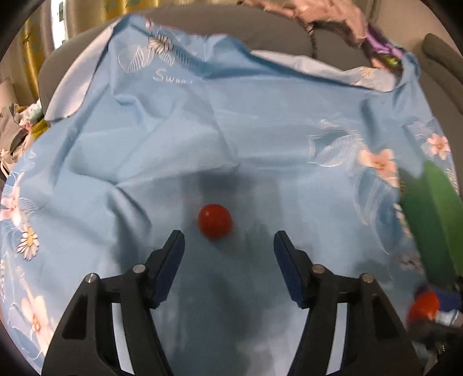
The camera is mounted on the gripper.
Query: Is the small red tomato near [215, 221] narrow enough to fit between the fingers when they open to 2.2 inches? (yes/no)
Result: Yes.
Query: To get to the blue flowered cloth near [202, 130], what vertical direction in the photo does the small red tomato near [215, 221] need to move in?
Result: Up.
